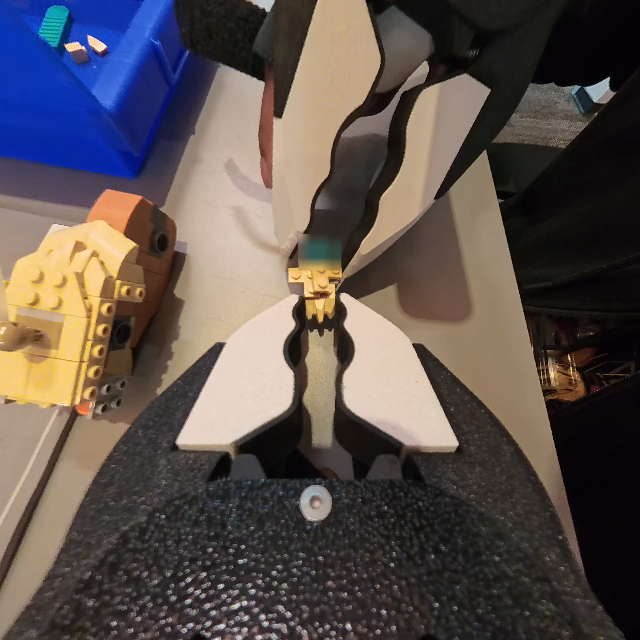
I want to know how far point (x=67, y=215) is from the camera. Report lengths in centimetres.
about 16.7 cm
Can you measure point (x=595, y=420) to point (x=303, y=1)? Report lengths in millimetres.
about 265 mm
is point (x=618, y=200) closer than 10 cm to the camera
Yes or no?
no
